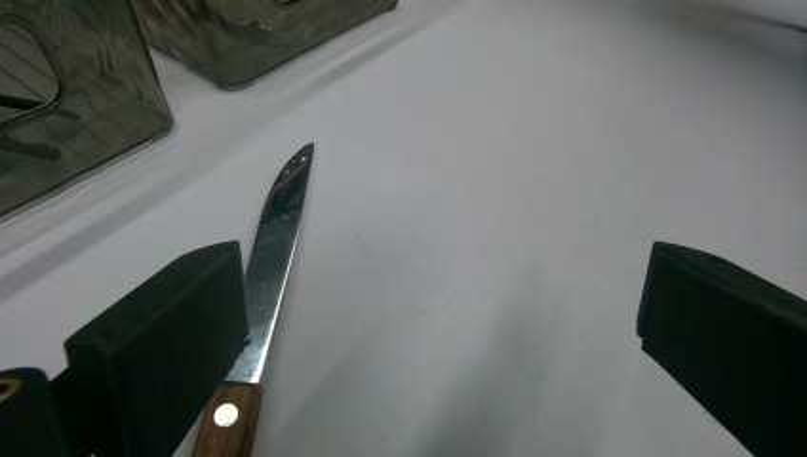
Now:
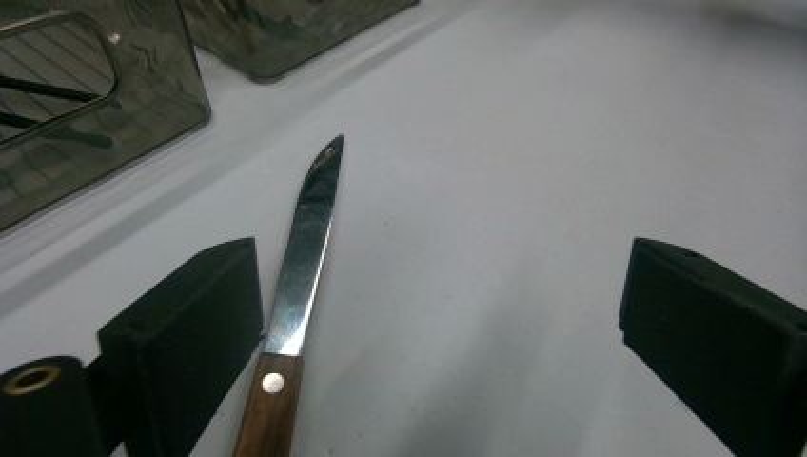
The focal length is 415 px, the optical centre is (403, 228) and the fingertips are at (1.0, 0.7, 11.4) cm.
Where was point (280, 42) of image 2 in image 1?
[248, 48]
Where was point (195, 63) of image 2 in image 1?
[152, 69]
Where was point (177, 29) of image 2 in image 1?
[132, 33]
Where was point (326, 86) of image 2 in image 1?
[297, 93]
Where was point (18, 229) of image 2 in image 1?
out of view
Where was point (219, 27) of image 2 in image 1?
[182, 32]
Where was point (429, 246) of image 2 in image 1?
[403, 259]
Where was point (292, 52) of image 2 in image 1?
[260, 58]
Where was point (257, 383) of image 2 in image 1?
[209, 416]
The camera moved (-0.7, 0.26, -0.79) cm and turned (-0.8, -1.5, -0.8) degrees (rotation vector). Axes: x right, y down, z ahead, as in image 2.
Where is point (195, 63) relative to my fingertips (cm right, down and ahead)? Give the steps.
Same point in image 1: (152, 69)
Lens distortion: small
Without the rotation = (152, 69) rotated by (0.8, 1.5, 0.8) degrees = (168, 61)
Shift in x = 168 − 195 = -27 px
Pixels from centre = 168 − 403 = -235 px
Depth = (focal length × move right − pixels from centre × move ahead) ÷ shift = (415 × (-0.7) − (-235) × (-0.79)) ÷ (-27) = (-290.5 − 185.65) ÷ (-27) = -476.15 ÷ (-27) = 17.6 cm
Right of the camera ≈ -9.0 cm
Down from the camera ≈ -7.1 cm
From the fingertips = (right, down, depth) − fingertips = (-9.0, -7.1, 17.6) − (1.0, 0.7, 11.4) = (-10.0, -7.8, 6.2) cm
Between the fingers? no
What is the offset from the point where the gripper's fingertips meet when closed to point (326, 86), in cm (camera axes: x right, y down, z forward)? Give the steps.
Same point in image 1: (297, 93)
Lens distortion: small
Without the rotation = (297, 93) rotated by (0.8, 1.5, 0.8) degrees = (310, 86)
Shift in x = 310 − 326 = -16 px
Pixels from centre = 310 − 403 = -93 px
Depth = (focal length × move right − pixels from centre × move ahead) ÷ shift = (415 × (-0.7) − (-93) × (-0.79)) ÷ (-16) = (-290.5 − 73.47) ÷ (-16) = -363.97 ÷ (-16) = 22.7 cm
Right of the camera = (x − centre x) × depth ÷ focal length = (326 − 403) × 22.7 ÷ 415 = -4.2 cm
Down from the camera = (y − centre y) × depth ÷ focal length = (86 − 228) × 22.7 ÷ 415 = -7.8 cm
From the fingertips = (right, down, depth) − fingertips = (-4.2, -7.8, 22.7) − (1.0, 0.7, 11.4) = (-5.2, -8.5, 11.3) cm
Between the fingers? no
